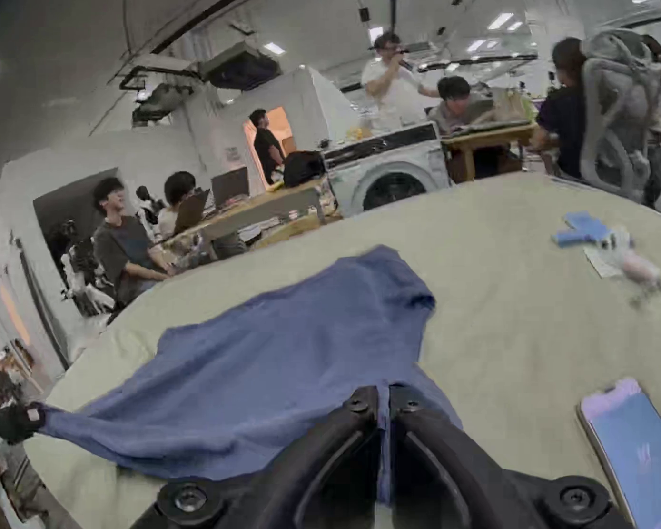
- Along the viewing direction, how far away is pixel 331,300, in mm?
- About 444 millimeters.
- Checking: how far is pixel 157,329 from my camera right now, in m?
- About 0.712 meters.
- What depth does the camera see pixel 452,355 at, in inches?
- About 10.8 inches.
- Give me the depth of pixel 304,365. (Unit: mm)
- About 305 millimeters.
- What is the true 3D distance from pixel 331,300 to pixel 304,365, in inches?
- About 6.1 inches.
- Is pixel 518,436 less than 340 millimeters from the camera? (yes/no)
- Yes.
